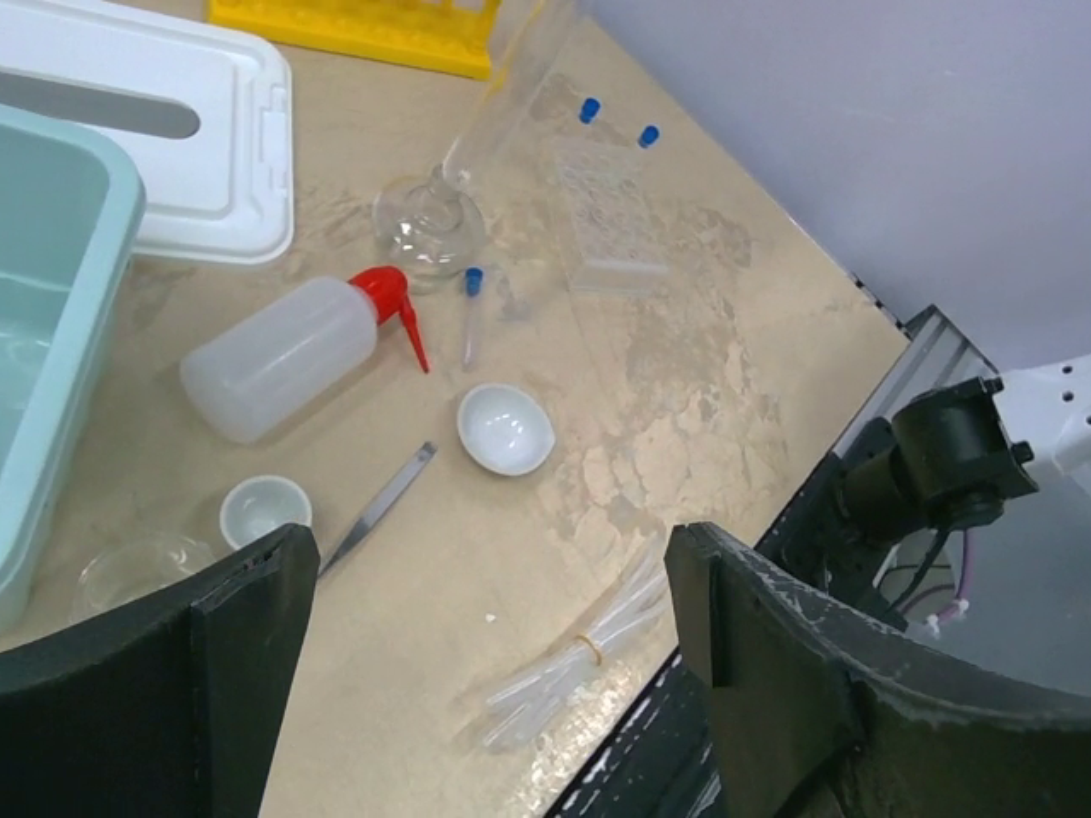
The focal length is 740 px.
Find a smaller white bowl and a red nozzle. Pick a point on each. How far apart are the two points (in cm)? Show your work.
Smaller white bowl: at (502, 421), depth ≈ 48.3 cm
Red nozzle: at (382, 282), depth ≈ 46.2 cm
Difference in the image plane ≈ 11.5 cm
Depth difference = 48.3 − 46.2 = 2.1 cm
Total distance = √(difference in the image plane² + depth difference²) = √(11.5² + 2.1²) = 11.7 cm
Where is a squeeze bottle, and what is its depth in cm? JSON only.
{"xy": [256, 374], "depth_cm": 39.4}
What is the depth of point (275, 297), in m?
0.476
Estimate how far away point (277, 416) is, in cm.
40.5
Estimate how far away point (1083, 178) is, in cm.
61.1
